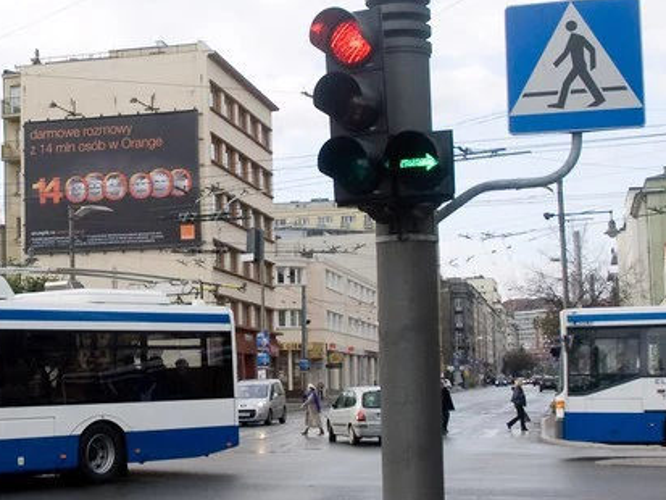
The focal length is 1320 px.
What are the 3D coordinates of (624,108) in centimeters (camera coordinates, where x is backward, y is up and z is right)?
(-677, 70, 144)

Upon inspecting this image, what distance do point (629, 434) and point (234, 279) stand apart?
47331 millimetres

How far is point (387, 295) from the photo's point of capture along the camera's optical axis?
6357mm

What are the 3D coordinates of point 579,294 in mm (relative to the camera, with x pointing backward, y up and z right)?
(-63984, -2090, 11509)

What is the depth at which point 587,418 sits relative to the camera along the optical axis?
2700cm

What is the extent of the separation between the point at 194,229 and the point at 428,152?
181ft

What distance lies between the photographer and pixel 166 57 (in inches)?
2673

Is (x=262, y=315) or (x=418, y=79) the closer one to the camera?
(x=418, y=79)

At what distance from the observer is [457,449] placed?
3114 centimetres

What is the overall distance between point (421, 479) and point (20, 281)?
46.0 meters

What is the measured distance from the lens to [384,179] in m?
6.18

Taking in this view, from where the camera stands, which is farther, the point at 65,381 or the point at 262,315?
the point at 262,315

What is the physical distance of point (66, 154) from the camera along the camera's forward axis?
62787 mm

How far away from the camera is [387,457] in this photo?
20.7 feet

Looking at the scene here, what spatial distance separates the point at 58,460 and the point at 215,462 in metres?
6.57

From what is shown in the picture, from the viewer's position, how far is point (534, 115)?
686cm

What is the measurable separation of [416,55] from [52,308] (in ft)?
46.2

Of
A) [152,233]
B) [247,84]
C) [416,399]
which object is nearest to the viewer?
[416,399]

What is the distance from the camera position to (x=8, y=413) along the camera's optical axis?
18765mm

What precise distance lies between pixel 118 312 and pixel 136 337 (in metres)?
0.52

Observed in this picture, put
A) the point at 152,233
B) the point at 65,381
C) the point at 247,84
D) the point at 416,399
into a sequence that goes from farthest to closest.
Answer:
1. the point at 247,84
2. the point at 152,233
3. the point at 65,381
4. the point at 416,399

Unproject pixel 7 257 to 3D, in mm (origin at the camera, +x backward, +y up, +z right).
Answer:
(-75831, -428, -19080)

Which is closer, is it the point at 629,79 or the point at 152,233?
the point at 629,79
